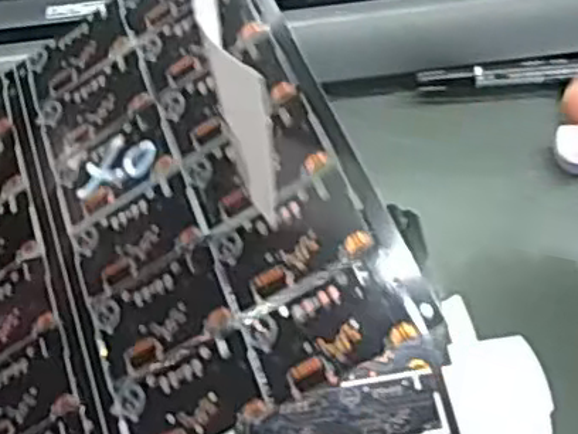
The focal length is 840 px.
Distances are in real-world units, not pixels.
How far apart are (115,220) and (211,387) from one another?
57 millimetres

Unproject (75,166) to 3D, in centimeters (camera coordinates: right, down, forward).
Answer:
(-6.3, -1.5, 24.0)

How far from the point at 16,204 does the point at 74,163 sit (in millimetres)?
22

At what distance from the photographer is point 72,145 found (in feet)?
0.794

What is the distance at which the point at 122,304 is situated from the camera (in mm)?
215

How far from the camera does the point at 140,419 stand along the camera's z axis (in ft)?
0.662

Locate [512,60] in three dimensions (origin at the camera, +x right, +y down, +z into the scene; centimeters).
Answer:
(10.1, -7.3, 40.2)

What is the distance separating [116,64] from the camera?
9.78 inches

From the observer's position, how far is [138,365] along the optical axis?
0.206 metres

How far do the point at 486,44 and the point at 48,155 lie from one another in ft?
0.762

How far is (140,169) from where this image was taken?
0.753ft

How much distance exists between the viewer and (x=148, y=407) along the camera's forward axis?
0.663 feet

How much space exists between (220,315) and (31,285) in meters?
0.062

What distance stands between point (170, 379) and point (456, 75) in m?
0.250

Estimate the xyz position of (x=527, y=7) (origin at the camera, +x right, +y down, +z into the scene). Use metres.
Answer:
(0.108, -0.097, 0.401)

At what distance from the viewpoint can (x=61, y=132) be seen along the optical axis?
24.7 centimetres

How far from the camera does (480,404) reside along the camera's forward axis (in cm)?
34.1

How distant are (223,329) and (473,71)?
24.4cm
